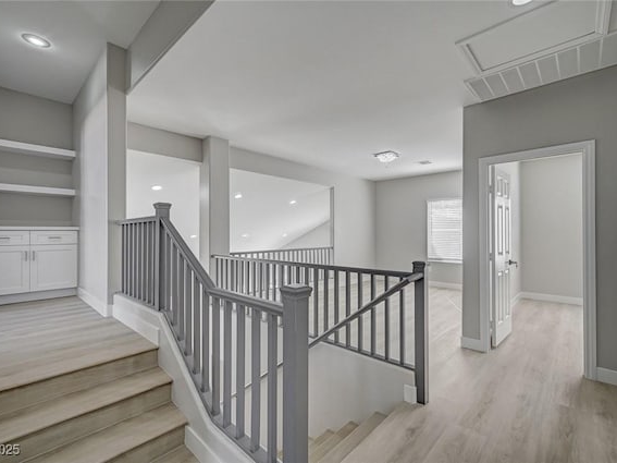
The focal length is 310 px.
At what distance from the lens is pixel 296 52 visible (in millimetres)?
2434

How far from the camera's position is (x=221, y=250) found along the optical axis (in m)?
4.77

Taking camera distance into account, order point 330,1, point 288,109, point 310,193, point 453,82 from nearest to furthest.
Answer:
point 330,1
point 453,82
point 288,109
point 310,193

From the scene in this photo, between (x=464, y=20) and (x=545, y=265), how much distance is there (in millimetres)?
5365

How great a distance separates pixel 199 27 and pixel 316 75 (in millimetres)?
1043

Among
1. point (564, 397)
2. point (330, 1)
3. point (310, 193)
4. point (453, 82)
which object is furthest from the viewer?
point (310, 193)

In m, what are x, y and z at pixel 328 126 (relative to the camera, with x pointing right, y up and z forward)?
(0.26, 1.41, 4.14)

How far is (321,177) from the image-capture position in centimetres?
675

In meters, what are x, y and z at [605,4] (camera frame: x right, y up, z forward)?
(1.81, 1.38, 1.88)

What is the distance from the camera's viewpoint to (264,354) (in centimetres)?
420

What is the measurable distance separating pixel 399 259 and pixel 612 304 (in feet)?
16.9

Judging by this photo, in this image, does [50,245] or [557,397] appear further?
[50,245]

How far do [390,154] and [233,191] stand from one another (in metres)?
3.61

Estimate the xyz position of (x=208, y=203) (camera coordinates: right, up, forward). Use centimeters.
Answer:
(-152, 43, 465)

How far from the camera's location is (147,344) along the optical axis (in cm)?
234

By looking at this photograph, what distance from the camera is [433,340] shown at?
3.67 metres

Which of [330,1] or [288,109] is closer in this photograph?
[330,1]

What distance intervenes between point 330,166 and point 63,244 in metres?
4.67

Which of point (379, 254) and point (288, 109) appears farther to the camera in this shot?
point (379, 254)

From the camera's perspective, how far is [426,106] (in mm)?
3424

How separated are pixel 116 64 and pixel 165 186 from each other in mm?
3088

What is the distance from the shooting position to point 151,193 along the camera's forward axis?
20.0 ft

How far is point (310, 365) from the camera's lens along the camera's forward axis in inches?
143
